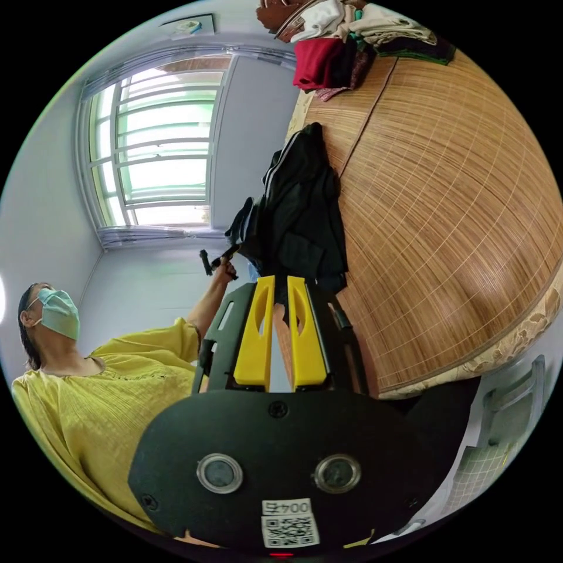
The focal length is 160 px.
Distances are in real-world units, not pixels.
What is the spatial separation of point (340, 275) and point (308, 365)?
510 millimetres

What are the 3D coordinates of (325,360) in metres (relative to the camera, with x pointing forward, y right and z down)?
(0.067, 0.019, 0.033)

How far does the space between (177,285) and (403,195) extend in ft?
6.855

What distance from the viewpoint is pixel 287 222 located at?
613mm

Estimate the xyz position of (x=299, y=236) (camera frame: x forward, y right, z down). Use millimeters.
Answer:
(616, 63, -194)

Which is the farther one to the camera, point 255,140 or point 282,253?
point 255,140

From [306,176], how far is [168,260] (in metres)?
2.040

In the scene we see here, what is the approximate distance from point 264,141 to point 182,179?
3.703ft

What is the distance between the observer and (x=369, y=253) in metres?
0.428

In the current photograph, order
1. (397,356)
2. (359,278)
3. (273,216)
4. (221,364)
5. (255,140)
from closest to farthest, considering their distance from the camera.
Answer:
(221,364) → (397,356) → (359,278) → (273,216) → (255,140)

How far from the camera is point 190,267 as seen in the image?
1876mm

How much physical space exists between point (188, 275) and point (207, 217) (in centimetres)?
88.7

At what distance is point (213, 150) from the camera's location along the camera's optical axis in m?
1.280

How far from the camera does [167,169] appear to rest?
4.508ft

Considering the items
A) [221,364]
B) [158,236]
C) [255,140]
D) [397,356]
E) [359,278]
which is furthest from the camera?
[158,236]

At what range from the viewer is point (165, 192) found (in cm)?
161.9

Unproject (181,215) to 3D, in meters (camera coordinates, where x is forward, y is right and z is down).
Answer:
(1.948, -1.452, -1.011)

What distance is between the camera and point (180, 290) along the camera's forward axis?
167.9cm

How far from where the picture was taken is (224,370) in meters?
0.062

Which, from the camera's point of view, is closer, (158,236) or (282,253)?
(282,253)

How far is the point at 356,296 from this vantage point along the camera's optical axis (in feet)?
1.578

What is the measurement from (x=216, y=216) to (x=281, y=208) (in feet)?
5.648

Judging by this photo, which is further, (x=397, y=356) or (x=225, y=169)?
(x=225, y=169)
